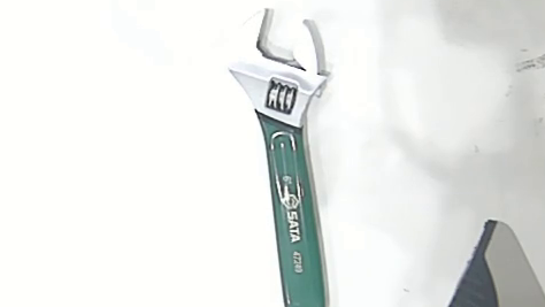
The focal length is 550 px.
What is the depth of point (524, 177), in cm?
22.4
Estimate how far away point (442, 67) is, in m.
0.218
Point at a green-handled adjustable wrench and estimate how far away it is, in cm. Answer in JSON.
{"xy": [282, 86], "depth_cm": 23.4}
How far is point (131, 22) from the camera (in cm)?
25.2
